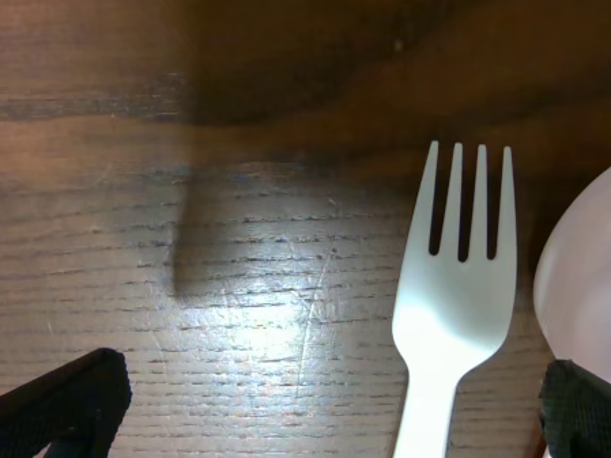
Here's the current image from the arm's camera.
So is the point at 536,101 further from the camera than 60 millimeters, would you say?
Yes.

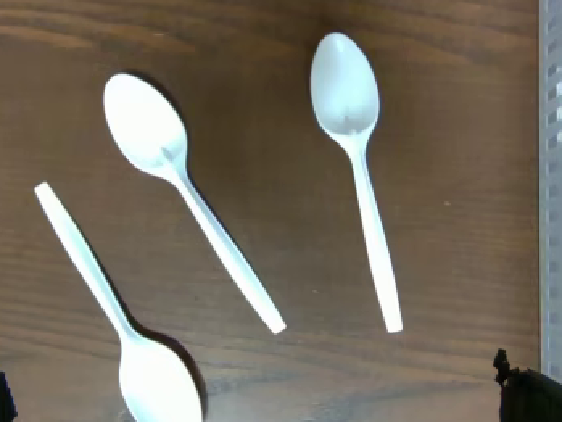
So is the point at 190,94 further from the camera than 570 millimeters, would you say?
No.

